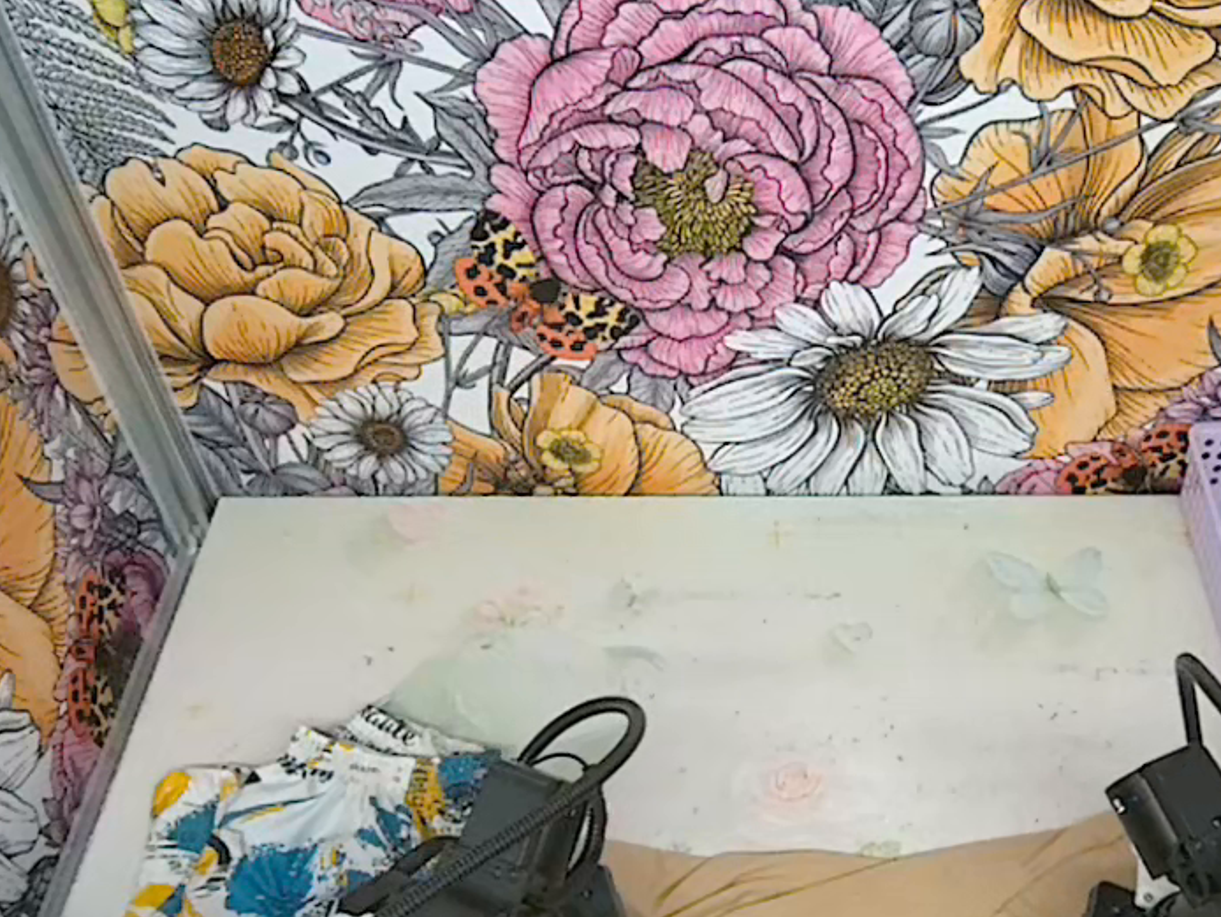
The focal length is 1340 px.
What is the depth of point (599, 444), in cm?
123.3
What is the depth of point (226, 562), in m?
1.213
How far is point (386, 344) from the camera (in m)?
1.146
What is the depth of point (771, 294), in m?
1.105
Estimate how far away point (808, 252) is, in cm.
107.5
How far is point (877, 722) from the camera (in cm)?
109.4
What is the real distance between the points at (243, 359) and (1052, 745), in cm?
76.0
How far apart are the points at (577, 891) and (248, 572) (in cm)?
54.5
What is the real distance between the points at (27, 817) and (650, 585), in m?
0.518
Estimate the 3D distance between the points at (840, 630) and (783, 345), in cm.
24.9
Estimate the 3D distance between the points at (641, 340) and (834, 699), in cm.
34.6
